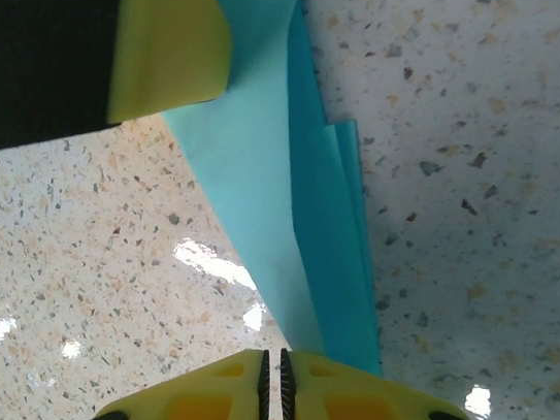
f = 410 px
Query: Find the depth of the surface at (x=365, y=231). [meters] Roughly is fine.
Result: 0.10
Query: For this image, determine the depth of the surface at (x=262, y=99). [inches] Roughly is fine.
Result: 4
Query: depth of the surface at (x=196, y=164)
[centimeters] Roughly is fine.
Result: 11
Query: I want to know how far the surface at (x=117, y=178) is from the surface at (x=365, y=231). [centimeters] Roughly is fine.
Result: 8
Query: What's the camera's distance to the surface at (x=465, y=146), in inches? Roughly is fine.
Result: 3
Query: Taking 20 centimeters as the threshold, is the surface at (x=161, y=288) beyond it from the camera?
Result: No
